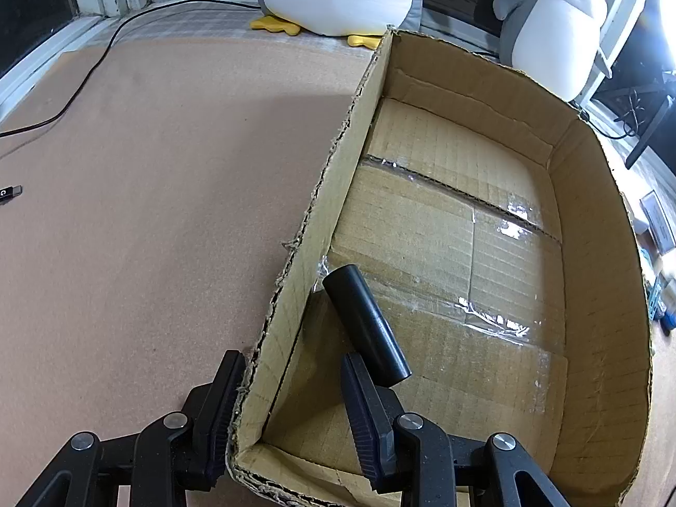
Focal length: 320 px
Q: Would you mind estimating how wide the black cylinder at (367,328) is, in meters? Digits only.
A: 0.016
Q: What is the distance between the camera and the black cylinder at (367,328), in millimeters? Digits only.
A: 122
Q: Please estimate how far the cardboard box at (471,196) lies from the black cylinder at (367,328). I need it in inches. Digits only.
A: 4.7
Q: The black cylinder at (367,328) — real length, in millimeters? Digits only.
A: 52
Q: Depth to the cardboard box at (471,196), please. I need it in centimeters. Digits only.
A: 17.2
